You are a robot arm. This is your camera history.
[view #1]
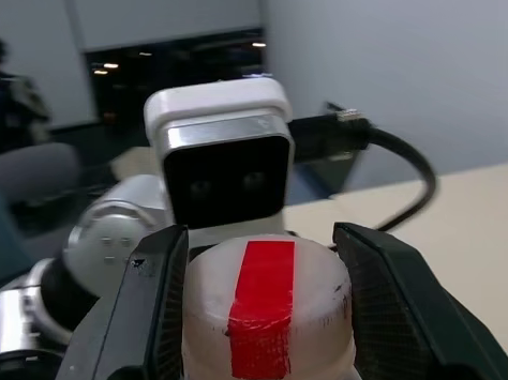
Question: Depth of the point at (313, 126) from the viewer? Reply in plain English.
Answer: The depth is 14.6cm.

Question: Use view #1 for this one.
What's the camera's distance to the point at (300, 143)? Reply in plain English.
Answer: Around 14.4cm.

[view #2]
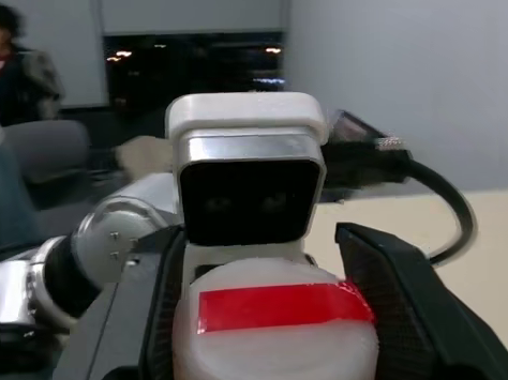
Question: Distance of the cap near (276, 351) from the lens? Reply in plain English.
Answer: Close to 7.4cm.

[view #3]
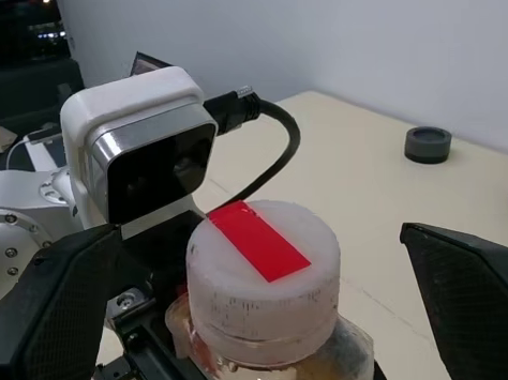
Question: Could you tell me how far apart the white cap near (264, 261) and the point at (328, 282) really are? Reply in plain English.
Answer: Just about 1.5cm.

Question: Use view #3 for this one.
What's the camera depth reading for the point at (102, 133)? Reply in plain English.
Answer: About 12.7cm from the camera.

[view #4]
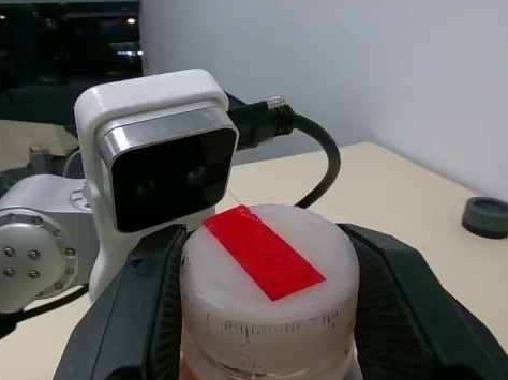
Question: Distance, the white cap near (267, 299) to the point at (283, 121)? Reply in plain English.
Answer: I'd say 8.4cm.

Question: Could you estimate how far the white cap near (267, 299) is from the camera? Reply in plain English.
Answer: 8.2cm or so.

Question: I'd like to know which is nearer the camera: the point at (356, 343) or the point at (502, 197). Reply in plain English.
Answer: It's the point at (356, 343).

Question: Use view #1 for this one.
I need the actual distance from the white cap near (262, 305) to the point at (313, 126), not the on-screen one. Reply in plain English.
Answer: Roughly 7.9cm.

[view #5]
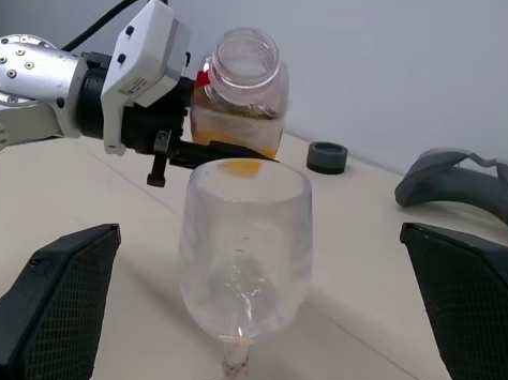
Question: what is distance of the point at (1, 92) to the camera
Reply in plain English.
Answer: Roughly 24.9cm.

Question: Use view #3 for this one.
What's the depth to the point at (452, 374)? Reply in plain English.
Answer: About 8.8cm from the camera.

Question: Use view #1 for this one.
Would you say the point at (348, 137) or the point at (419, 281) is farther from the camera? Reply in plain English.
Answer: The farther one is the point at (348, 137).

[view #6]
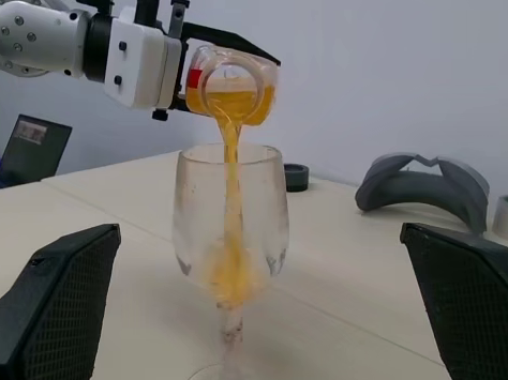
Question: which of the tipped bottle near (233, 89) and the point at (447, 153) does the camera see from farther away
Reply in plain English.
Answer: The point at (447, 153) is the farther one.

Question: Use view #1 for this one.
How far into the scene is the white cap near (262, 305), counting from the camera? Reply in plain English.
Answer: The depth is 8.3cm.

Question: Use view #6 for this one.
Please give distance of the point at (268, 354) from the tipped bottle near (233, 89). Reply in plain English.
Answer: Roughly 20.0cm in a straight line.

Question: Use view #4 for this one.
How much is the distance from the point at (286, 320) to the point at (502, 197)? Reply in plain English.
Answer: About 67.4cm, straight-line.

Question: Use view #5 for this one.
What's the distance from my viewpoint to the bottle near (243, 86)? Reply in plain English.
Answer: It's about 24.3cm away.

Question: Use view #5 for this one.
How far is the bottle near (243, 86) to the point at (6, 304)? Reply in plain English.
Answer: approx 20.0cm

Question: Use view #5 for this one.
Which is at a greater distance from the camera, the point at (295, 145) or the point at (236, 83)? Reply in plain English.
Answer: Probably the point at (295, 145).

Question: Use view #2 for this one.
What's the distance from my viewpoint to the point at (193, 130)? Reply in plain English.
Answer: Close to 11.8cm.

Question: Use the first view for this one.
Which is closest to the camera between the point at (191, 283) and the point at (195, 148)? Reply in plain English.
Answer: The point at (191, 283) is in front.

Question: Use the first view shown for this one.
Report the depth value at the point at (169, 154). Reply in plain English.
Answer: The point at (169, 154) sits about 12.2cm away.

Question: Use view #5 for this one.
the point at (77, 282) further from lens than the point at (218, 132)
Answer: nope

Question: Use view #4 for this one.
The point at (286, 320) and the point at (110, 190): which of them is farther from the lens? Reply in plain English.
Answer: the point at (110, 190)

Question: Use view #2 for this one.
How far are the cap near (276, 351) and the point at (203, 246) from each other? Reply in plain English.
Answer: They're about 6.9cm apart.

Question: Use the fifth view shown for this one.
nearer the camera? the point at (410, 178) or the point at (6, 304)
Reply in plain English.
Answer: I'd say the point at (6, 304).

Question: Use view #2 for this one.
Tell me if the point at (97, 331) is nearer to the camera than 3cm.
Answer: nope

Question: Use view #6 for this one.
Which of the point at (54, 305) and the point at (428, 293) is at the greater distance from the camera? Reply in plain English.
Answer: The point at (428, 293) is further.

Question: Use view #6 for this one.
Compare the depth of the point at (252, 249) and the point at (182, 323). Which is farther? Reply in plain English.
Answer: It would be the point at (182, 323).

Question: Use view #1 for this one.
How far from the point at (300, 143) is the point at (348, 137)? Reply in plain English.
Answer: They're about 1.8cm apart.

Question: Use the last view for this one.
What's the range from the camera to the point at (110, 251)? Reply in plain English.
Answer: I'd estimate 9.2cm.

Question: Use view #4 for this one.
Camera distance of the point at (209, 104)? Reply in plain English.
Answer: 12.8cm.

